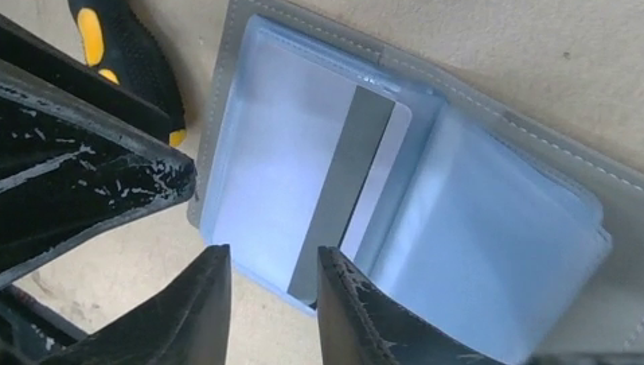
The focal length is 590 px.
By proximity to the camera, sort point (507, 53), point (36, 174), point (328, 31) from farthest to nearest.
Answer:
point (328, 31)
point (507, 53)
point (36, 174)

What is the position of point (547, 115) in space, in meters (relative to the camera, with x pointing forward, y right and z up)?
(0.166, 0.062, 0.019)

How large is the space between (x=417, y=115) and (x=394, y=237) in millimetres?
40

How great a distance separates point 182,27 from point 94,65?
0.04 m

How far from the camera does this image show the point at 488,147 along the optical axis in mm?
162

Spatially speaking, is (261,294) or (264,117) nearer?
(264,117)

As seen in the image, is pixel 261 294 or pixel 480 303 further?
pixel 261 294

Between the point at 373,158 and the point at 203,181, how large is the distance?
88 mm

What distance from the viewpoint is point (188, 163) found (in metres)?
0.15

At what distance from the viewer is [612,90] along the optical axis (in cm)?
15.6

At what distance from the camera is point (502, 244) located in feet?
0.55

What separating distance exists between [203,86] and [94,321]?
0.17 meters

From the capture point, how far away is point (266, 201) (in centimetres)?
20.8

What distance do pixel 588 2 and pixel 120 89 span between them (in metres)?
0.13

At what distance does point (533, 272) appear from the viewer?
0.16m

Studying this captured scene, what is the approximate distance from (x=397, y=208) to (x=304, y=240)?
3.9 centimetres

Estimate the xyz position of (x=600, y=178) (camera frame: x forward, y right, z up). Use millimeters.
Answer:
(164, 75, 1)

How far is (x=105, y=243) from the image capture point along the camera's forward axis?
0.29 m

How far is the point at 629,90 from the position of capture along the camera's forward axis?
15.4cm

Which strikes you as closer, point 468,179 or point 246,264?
point 468,179

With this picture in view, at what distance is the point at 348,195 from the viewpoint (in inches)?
7.43

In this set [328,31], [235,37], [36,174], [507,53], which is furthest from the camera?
[235,37]

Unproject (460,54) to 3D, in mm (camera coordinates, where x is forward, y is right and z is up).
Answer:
(172, 40, 37)
